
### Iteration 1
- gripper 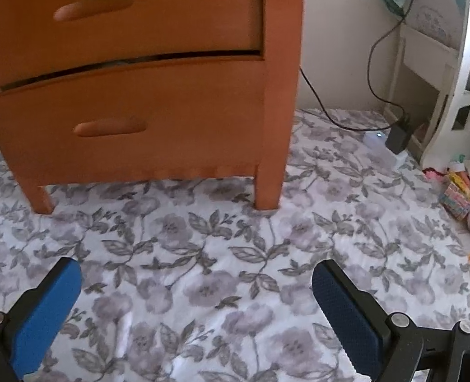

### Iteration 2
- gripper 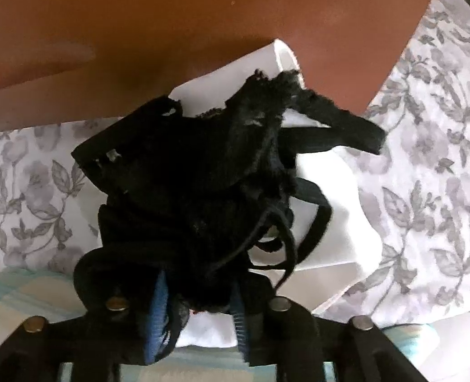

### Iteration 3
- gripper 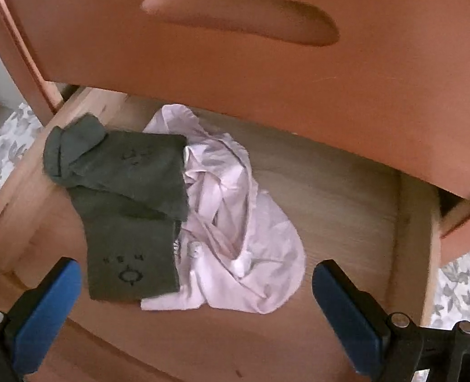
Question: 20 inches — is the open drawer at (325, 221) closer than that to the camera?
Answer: Yep.

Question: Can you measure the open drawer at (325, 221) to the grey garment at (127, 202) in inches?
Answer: It's about 7.1 inches.

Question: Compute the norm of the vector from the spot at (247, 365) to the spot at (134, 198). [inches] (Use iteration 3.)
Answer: Around 6.7 inches, point to point.

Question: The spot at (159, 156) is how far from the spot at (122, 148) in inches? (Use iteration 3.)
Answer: 1.6 inches

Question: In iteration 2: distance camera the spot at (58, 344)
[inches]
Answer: It's about 2.3 inches away.

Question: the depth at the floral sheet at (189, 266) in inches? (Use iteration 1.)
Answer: It's roughly 16.5 inches from the lens.

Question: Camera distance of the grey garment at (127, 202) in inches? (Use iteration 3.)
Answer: Looks like 8.9 inches.

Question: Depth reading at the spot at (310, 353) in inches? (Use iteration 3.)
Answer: Looks like 7.7 inches.

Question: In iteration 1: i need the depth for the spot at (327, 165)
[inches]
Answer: Roughly 24.8 inches.

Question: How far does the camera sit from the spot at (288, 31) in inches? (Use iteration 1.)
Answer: Its depth is about 12.1 inches.

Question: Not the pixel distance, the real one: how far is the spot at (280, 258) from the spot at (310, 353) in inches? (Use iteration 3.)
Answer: Looks like 3.4 inches.

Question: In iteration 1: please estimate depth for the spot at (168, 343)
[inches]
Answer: Approximately 12.6 inches.

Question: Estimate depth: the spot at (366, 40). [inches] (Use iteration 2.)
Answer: 3.7 inches or so.

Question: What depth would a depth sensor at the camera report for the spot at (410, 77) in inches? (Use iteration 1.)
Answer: 27.4 inches, roughly.

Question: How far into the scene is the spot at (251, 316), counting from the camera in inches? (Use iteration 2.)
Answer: Approximately 2.9 inches.

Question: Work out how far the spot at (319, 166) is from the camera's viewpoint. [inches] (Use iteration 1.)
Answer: Close to 24.6 inches.

